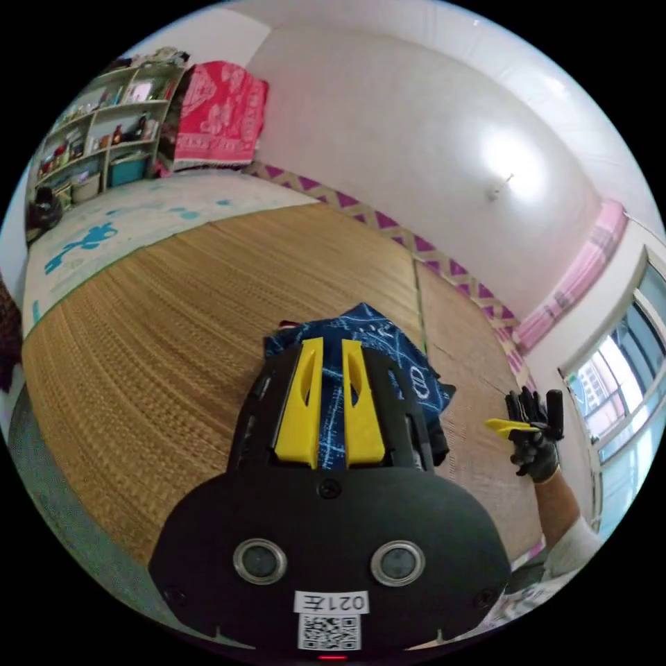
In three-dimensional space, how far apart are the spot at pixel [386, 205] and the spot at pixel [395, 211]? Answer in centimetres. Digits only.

11

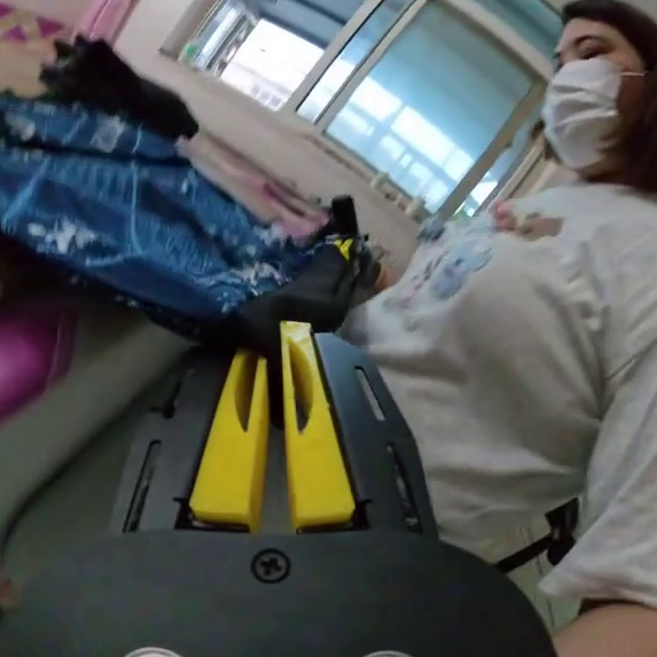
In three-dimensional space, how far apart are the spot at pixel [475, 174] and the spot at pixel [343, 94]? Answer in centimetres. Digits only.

89

